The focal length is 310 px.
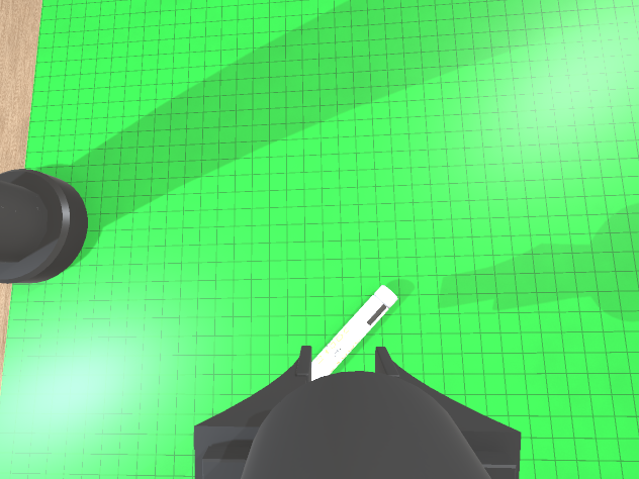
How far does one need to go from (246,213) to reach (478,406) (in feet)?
0.72

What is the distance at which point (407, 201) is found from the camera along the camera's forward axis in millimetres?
237

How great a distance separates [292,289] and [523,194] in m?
0.19

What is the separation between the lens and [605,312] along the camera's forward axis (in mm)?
218

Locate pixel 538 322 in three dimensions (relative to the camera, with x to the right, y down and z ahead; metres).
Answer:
(0.156, 0.060, 0.220)

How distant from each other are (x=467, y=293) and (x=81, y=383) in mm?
299

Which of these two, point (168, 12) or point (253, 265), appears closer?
point (253, 265)

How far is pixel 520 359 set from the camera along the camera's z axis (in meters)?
0.22

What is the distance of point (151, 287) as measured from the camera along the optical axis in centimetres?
24.1

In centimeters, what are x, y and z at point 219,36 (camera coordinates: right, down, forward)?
(-8.7, -17.5, 26.7)

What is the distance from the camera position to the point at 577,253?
8.82 inches

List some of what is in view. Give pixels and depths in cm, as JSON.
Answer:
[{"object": "marker", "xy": [353, 332], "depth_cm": 21.3}]

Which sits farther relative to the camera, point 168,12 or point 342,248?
point 168,12

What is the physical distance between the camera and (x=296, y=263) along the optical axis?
236 mm

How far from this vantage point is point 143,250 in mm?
246

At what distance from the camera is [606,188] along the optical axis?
22.9 centimetres

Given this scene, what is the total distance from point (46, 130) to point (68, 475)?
275mm

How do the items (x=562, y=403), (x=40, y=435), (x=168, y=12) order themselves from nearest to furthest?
(x=562, y=403), (x=40, y=435), (x=168, y=12)
